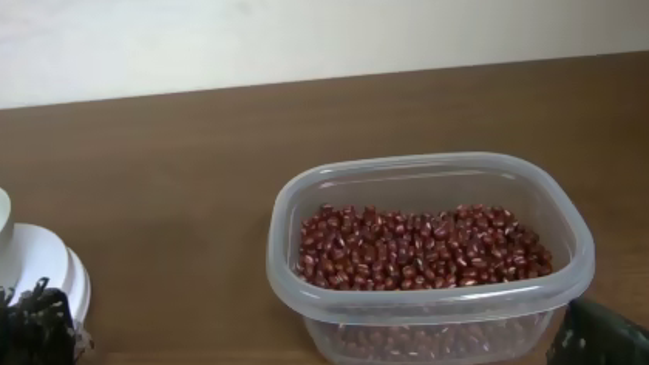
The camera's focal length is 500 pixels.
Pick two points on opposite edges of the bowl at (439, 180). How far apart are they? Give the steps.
Real span ~ 15.4 cm
Edges: (268, 273), (593, 249)
Apparent span = sqrt((593 - 268)**2 + (273 - 249)**2) = 326 px
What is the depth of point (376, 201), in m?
0.318
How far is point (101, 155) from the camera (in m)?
0.510
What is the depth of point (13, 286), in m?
0.293
